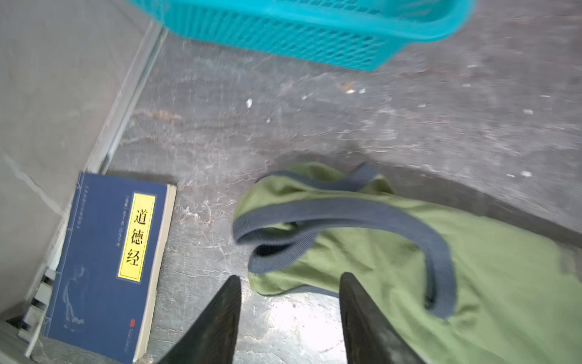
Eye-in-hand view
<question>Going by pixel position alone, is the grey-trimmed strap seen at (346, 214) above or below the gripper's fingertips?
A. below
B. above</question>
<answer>B</answer>
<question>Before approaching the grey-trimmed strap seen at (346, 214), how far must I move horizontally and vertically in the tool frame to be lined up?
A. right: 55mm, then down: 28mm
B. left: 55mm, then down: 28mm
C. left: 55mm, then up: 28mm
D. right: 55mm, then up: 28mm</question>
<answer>A</answer>
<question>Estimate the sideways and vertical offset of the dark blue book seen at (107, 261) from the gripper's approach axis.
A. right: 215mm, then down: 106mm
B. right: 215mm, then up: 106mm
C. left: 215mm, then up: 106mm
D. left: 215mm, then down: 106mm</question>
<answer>D</answer>
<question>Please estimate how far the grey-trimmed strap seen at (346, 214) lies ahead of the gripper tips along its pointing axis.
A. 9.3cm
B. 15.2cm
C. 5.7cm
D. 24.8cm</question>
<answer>A</answer>
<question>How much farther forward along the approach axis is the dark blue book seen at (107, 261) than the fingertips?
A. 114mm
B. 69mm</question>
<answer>A</answer>
